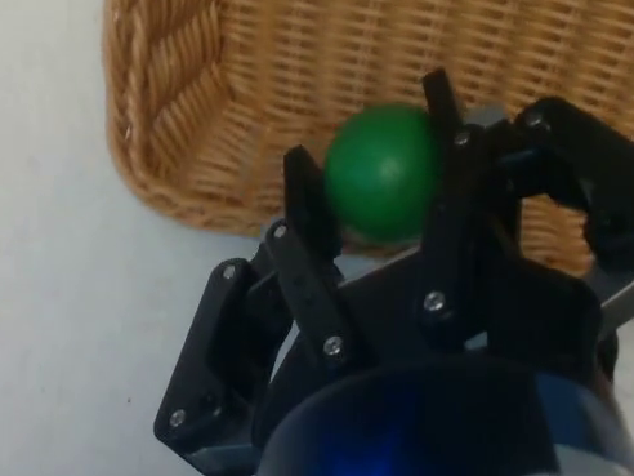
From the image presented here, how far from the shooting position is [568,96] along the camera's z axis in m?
0.317

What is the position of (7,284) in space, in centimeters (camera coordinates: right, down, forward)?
(-15.1, 2.3, 37.7)

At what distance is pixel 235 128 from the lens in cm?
32.0

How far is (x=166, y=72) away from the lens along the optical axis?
0.285m

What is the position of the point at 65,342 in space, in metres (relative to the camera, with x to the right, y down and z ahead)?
(-0.127, 0.053, 0.390)

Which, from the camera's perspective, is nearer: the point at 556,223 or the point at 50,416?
the point at 556,223

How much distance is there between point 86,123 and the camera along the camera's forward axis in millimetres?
342

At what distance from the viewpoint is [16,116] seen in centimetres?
34.2

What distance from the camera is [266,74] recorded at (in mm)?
317

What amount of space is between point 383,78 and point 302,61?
0.109ft

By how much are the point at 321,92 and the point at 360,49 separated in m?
0.023

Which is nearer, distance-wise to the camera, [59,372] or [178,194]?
[178,194]

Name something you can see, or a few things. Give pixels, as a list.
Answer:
- ball [382,172]

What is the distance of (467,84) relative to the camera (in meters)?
0.318

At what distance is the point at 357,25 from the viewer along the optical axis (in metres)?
0.307

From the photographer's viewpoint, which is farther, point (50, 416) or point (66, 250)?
point (50, 416)

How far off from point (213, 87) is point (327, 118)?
0.159 feet

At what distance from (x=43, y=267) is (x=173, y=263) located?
63 millimetres
